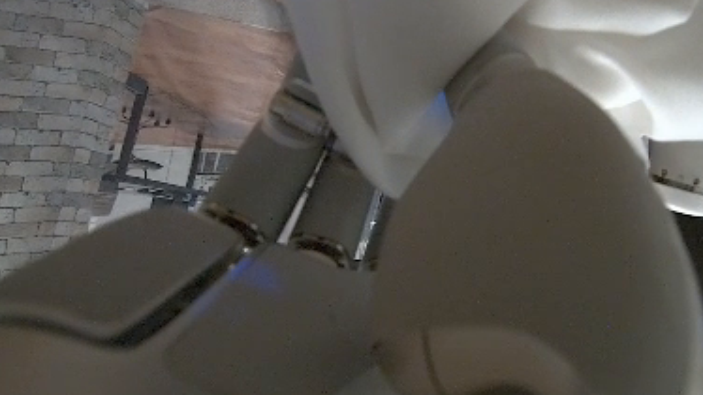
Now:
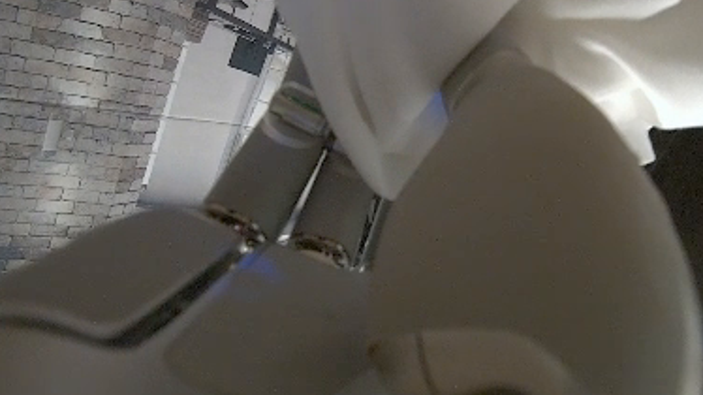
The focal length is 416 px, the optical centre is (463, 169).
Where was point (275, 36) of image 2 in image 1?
[195, 186]
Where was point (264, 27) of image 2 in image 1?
[182, 180]
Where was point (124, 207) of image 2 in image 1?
out of view
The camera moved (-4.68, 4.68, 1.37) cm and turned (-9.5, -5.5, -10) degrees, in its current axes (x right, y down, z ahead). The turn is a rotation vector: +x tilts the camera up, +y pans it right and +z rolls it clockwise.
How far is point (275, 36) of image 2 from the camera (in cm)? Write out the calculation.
In image 1: (195, 186)
Lens distortion: small, but non-square pixels can throw off triangulation
Estimated depth: about 73.4 cm
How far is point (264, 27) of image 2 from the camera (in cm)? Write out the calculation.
In image 1: (182, 180)
Lens distortion: small, but non-square pixels can throw off triangulation
Estimated depth: about 71.0 cm
